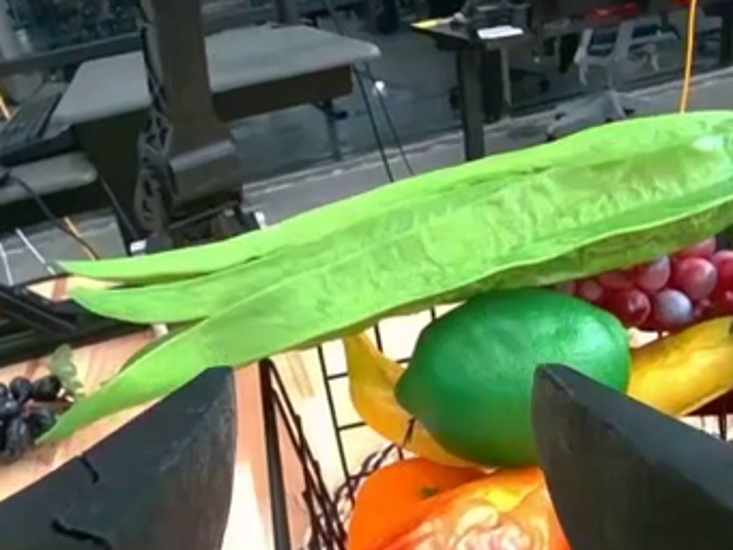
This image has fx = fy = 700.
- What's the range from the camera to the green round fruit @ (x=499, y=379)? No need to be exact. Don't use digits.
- Twenty-four centimetres.
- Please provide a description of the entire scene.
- Two dark gripper fingers extend into the foreground over a black wire basket holding a green lime-like fruit, yellow and orange produce, and red grapes. A long, light green, leaf-like item stretches across the view above the basket, and a cluster of dark grapes lies to the left. Desks and other furniture are visible in the background.
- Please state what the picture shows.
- The picture shows a gripper positioned over a wire basket of assorted fruit and vegetable items, with a long green leafy item above them and an office-like room behind.
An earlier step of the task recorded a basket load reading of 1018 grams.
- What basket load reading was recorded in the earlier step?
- The recorded basket load reading was 1018 grams.
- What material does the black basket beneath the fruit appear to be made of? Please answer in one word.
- Metal
